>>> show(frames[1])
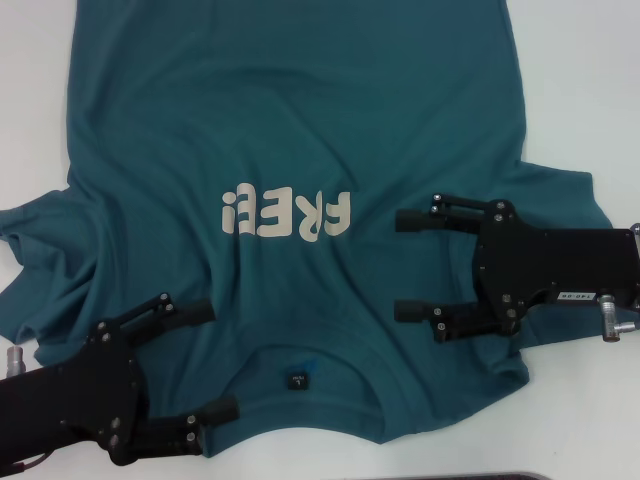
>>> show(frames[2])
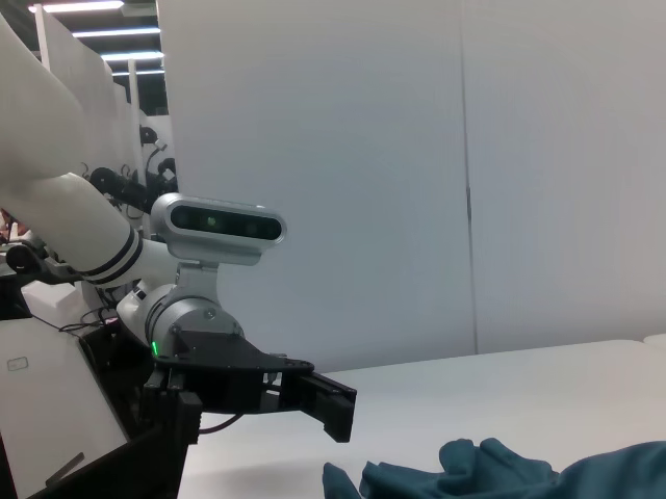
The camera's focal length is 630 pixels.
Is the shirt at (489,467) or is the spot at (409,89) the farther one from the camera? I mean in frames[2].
the spot at (409,89)
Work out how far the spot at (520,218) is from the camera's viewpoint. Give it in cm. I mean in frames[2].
97.3 centimeters
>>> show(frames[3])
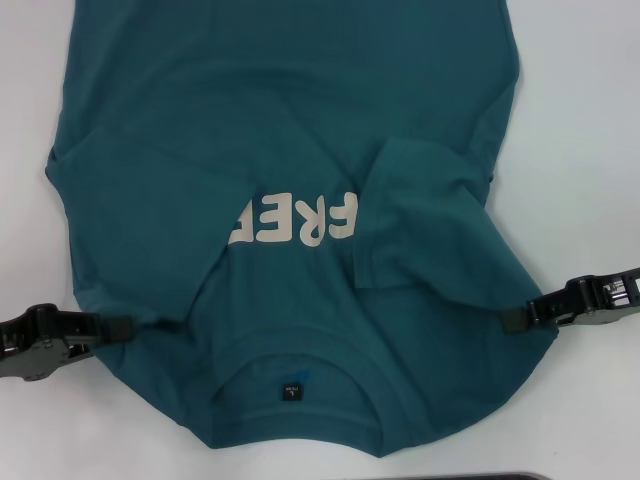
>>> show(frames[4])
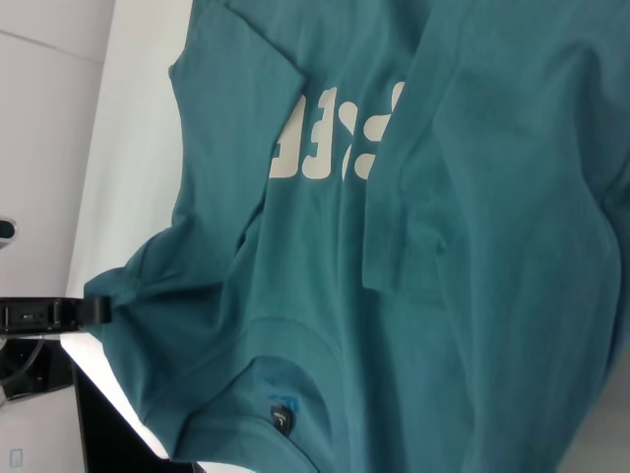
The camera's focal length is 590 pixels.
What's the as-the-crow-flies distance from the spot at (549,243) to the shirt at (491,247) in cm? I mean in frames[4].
2.2 centimeters
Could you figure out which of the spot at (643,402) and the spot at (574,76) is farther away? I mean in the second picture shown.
the spot at (574,76)
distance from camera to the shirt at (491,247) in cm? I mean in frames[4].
21.8 centimeters
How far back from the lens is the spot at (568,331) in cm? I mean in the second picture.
100.2 centimeters
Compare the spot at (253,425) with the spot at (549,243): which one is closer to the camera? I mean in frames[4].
the spot at (549,243)
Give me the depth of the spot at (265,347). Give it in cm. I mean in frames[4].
36.9 centimeters
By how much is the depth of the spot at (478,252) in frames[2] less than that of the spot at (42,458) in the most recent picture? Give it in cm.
55.8 centimeters
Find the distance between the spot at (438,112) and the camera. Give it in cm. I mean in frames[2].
93.7 centimeters
